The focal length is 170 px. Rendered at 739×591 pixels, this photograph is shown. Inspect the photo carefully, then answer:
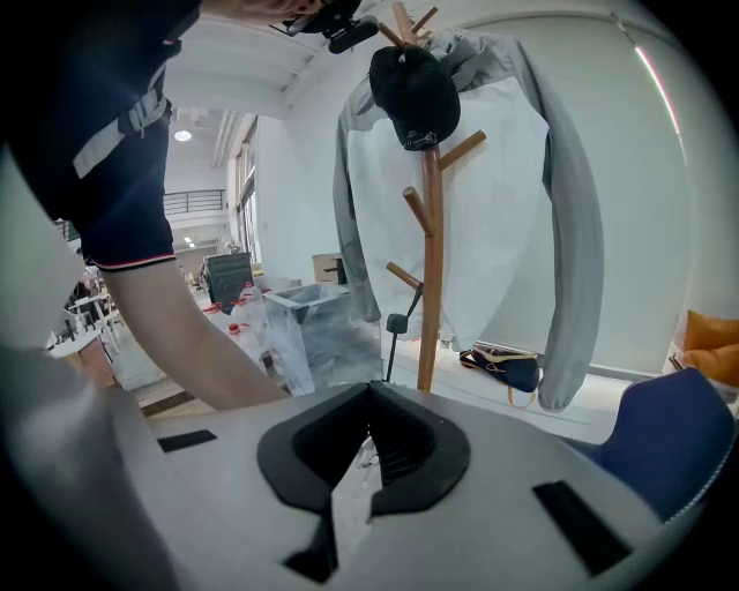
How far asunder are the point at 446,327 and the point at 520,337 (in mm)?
794

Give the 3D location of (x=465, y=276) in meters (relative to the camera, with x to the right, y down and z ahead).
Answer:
(0.152, -0.033, 0.257)

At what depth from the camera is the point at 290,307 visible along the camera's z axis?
0.676 m

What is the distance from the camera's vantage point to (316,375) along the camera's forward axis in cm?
77.3

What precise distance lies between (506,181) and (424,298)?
22.5 centimetres

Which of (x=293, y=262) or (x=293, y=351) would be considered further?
(x=293, y=262)

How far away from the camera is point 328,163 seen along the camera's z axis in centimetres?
106.1

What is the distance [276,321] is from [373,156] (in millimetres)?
866

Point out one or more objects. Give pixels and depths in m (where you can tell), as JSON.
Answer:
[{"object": "black cap", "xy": [415, 91]}, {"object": "coat rack", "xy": [430, 290], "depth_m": 0.293}, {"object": "jacket", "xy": [508, 221], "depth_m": 0.195}]

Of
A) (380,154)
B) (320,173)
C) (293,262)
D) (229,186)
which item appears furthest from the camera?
(229,186)

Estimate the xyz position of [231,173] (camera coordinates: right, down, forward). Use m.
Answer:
(-4.321, -3.841, 3.892)

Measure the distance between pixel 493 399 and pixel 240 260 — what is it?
8.020 feet

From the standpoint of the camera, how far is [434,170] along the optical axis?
236 millimetres

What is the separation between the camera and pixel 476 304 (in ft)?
0.845

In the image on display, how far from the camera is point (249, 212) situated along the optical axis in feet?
11.020

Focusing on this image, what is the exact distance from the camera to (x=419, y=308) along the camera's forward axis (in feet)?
1.086

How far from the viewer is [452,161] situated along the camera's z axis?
0.219 metres

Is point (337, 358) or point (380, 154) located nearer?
point (380, 154)
